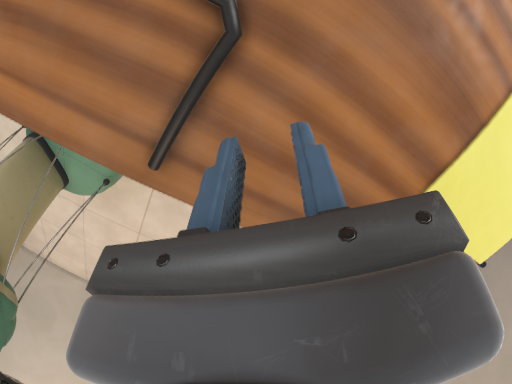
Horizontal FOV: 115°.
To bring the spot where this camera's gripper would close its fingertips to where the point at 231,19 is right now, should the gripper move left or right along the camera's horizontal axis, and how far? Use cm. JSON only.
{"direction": "left", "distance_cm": 2.2}

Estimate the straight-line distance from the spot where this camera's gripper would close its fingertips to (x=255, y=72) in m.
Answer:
0.058

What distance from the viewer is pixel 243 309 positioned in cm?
5.0

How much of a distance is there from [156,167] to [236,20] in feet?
0.442

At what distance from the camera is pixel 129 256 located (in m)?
0.073

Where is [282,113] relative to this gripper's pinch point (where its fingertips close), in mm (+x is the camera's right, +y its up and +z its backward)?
(13, 30, -36)

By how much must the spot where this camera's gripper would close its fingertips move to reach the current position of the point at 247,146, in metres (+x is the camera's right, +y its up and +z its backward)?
(-0.014, 0.008, -0.055)

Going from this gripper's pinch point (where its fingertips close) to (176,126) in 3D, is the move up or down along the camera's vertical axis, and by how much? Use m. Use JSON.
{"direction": "up", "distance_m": 0.021}

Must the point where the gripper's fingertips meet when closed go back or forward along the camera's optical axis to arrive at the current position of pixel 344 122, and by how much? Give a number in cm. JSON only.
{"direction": "forward", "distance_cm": 3.8}

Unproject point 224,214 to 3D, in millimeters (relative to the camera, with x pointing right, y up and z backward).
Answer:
(-12, -9, -99)

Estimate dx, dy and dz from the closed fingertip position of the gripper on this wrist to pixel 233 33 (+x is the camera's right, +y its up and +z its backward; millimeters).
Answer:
(-21, 70, 12)

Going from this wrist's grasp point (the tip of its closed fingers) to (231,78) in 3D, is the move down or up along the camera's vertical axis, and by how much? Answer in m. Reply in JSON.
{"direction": "up", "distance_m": 0.052}

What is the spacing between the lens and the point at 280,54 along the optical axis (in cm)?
15.7

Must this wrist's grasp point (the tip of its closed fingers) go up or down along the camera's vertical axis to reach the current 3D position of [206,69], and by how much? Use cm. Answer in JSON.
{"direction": "up", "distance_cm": 5.3}

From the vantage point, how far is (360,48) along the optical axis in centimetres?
14.9

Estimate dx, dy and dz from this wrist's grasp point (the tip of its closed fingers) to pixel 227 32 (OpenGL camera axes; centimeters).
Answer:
(-2.5, 7.2, 1.1)

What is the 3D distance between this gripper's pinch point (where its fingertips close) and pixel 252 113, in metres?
0.049

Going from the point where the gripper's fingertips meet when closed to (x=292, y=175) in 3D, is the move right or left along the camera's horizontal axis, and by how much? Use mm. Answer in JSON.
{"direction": "right", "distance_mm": 25}

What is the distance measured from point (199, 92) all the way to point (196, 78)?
1.0cm
